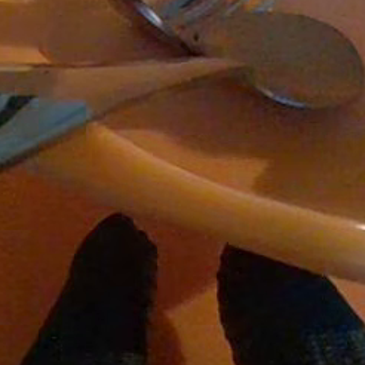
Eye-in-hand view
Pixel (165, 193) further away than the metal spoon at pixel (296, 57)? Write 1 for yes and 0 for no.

0

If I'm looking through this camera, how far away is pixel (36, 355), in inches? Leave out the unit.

2.6

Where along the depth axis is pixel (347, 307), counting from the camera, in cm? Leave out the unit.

7.2

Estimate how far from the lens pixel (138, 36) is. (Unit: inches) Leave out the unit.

5.5

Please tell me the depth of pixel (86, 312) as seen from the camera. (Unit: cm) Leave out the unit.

7.0

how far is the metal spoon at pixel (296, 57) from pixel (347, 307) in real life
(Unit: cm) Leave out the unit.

8.6

